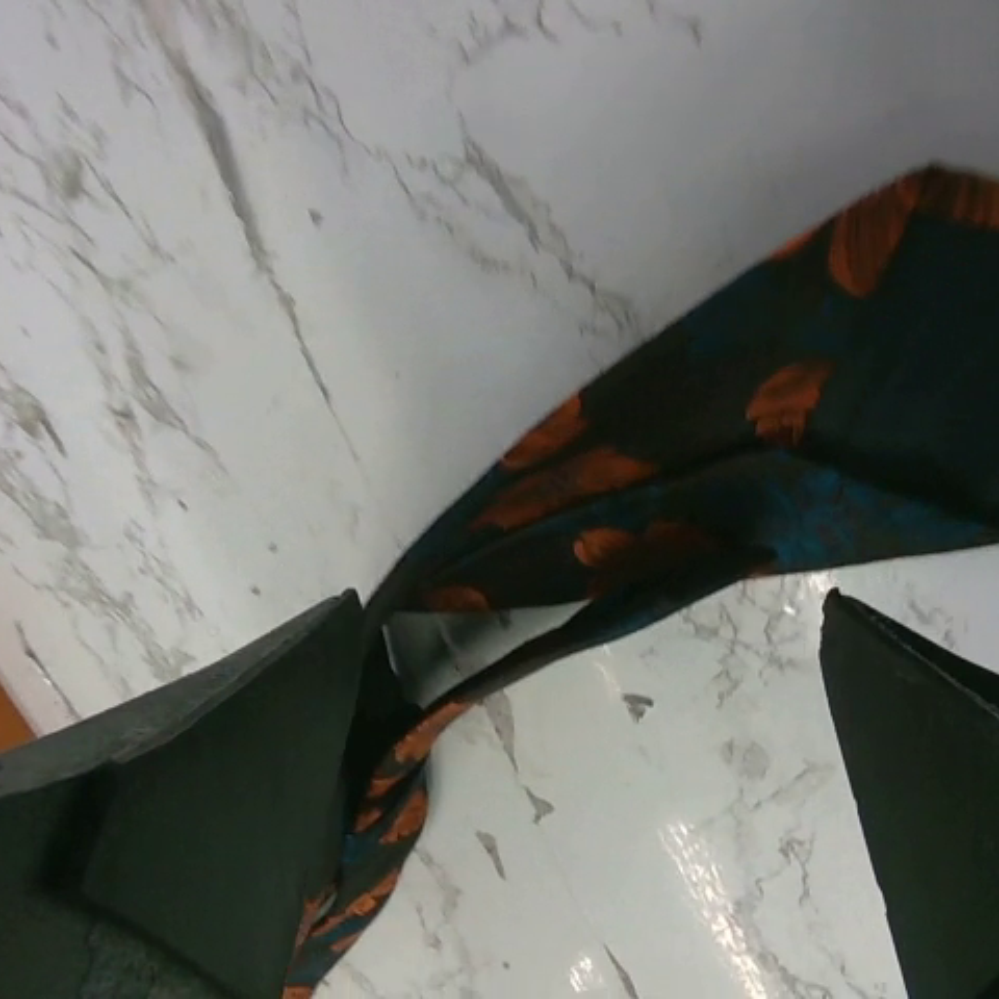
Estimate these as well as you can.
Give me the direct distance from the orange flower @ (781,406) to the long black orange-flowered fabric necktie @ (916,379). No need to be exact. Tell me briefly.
Best guess: 1 inch.
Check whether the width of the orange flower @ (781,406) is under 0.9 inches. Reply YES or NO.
YES.
